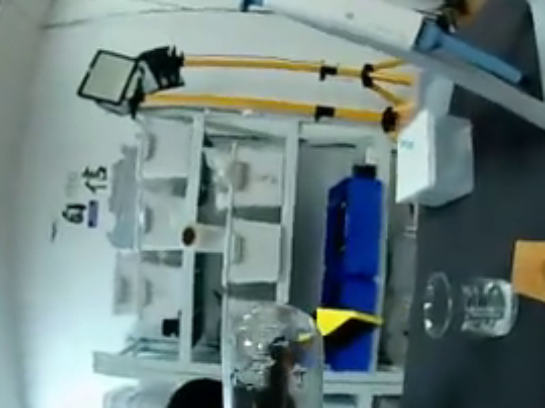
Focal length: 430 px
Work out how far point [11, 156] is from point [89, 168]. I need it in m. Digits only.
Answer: 0.55
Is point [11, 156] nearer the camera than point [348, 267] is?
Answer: no
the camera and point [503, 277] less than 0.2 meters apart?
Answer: no
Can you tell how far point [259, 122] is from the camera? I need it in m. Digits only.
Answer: 2.26
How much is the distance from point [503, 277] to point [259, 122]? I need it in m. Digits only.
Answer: 1.95
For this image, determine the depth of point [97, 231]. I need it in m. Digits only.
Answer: 2.36
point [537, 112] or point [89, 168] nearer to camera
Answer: point [537, 112]
